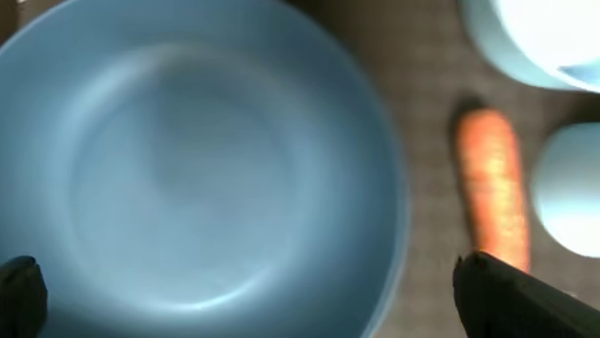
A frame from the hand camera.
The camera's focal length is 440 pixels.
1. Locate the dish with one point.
[172, 162]
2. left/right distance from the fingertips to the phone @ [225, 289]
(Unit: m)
Phone not visible
